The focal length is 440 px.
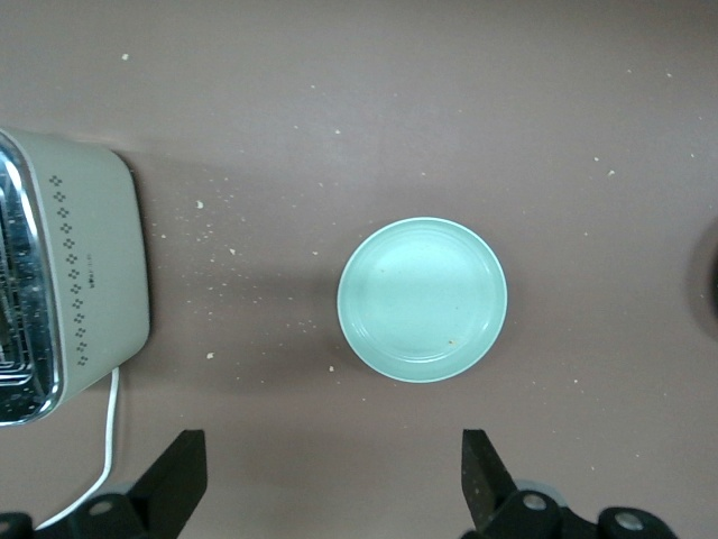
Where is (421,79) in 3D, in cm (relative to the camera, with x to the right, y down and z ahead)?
(6.6, -21.9, 48.6)

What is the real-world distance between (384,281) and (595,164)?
0.28 m

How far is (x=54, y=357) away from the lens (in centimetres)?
35.3

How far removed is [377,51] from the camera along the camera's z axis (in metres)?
0.48

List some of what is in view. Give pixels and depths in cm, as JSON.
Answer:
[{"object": "pale green plate", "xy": [423, 299], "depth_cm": 52.6}]

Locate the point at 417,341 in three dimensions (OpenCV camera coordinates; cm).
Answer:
(6.8, 8.3, 53.5)

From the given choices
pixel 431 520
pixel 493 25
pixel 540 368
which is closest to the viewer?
pixel 493 25

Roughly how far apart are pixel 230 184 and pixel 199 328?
17.9 cm

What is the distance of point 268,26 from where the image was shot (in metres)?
0.47

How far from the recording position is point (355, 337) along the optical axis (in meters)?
0.52

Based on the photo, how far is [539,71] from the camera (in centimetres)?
48.7

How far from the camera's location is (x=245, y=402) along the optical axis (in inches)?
21.67

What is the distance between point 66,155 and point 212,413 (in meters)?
0.34

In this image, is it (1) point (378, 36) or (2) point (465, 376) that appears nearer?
(1) point (378, 36)

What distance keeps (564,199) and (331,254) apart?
28.4 cm

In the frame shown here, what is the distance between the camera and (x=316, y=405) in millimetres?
553

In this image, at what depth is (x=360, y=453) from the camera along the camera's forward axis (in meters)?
0.57

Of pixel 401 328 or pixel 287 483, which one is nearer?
pixel 401 328
